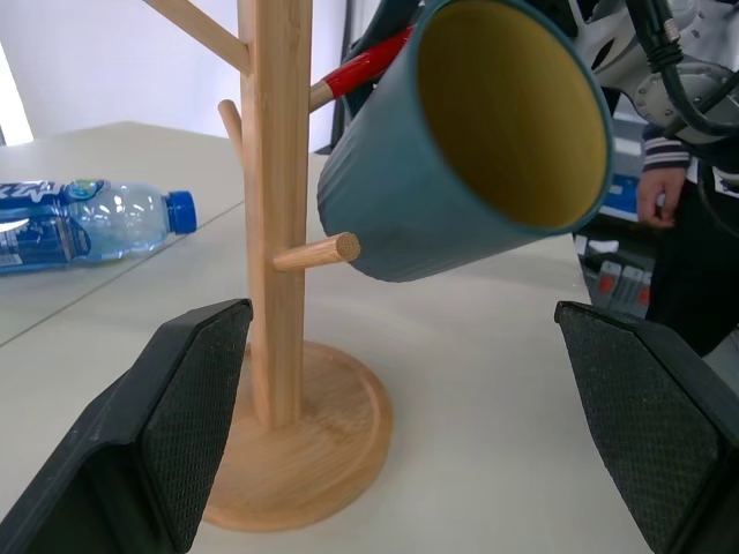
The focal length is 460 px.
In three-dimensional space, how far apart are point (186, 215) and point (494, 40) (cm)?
Looks like 34.1 cm.
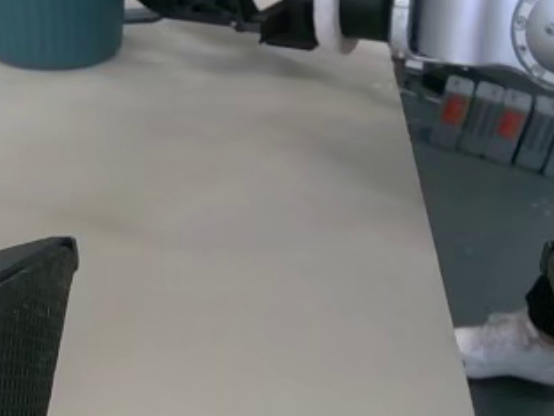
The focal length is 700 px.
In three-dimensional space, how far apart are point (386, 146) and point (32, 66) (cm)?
Looks like 18.2 cm.
